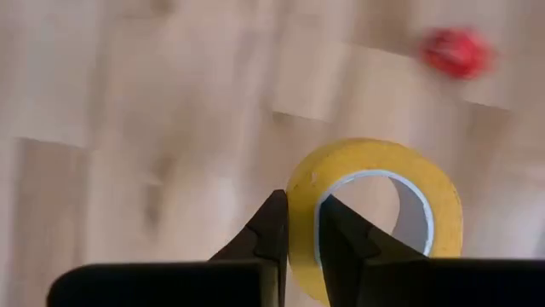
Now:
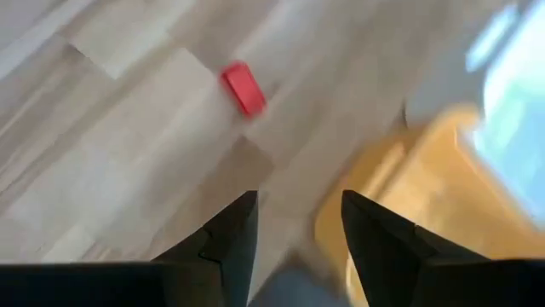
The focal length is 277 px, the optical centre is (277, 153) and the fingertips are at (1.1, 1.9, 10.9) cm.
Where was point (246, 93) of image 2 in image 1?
[466, 55]
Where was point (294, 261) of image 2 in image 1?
out of view
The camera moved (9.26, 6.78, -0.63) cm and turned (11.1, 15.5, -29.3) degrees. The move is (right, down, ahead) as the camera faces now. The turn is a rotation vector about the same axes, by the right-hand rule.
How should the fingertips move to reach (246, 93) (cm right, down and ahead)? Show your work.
Same point in image 1: (466, 55)
Lens distortion: small
Without the rotation = (466, 55) rotated by (-11.1, -15.5, 29.3) degrees = (378, 190)
Parallax in x = 378 - 246 = 132 px
Pixels from centre = 378 - 277 = 101 px
Depth = (focal length * move right - pixels from centre * move ahead) / parallax = (277 * 9.26 - 101 * (-0.63)) / 132 = (2565.02 - (-63.63)) / 132 = 2628.65 / 132 = 19.9 cm
Right of the camera = (x - centre x) * depth / focal length = (246 - 277) * 19.9 / 277 = -2.2 cm
Down from the camera = (y - centre y) * depth / focal length = (93 - 153) * 19.9 / 277 = -4.3 cm
From the fingertips = (right, down, depth) - fingertips = (-2.2, -4.3, 19.9) - (1.1, 1.9, 10.9) = (-3.3, -6.2, 9.0) cm
Between the fingers? no
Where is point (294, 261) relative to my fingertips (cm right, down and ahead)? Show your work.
Same point in image 1: out of view, so can't triangulate
Depth ≈ 23.1 cm
Right of the camera = (x - centre x) * depth / focal length = (294 - 277) * 23.1 / 277 = 1.4 cm
Down from the camera = (y - centre y) * depth / focal length = (261 - 153) * 23.1 / 277 = 9.0 cm
From the fingertips = (right, down, depth) - fingertips = (1.4, 9.0, 23.1) - (1.1, 1.9, 10.9) = (0.3, 7.1, 12.2) cm
Between the fingers? no
